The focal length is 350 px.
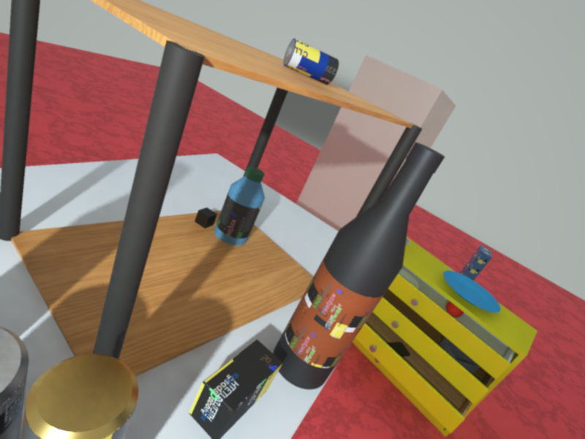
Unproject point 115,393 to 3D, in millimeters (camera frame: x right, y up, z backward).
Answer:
(-98, -96, -193)

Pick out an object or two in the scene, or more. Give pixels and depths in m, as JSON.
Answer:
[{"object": "bottle", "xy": [353, 277], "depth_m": 0.347}, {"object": "battery", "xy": [311, 61], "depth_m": 0.418}, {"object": "cube", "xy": [205, 217], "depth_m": 0.608}, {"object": "box", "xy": [234, 389], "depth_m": 0.321}]

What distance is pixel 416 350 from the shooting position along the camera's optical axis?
133.4cm

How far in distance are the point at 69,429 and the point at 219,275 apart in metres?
0.352

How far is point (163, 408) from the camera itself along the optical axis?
13.01 inches

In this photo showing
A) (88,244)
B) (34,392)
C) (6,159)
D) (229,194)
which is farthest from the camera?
(229,194)

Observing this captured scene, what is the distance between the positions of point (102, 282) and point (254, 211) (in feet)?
0.822

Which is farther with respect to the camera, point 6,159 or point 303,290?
point 303,290

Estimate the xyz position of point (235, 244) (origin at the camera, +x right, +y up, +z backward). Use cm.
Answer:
(-9.9, -4.3, -60.8)

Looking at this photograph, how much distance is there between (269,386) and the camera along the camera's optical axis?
0.398m

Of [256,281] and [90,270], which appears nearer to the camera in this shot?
[90,270]

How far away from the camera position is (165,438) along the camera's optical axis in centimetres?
30.9

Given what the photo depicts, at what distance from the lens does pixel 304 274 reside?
2.030ft

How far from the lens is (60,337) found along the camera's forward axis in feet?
1.144

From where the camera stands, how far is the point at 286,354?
0.412 metres

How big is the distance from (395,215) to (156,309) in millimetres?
297

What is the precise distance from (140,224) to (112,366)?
0.086m

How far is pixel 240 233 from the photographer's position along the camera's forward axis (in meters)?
0.599
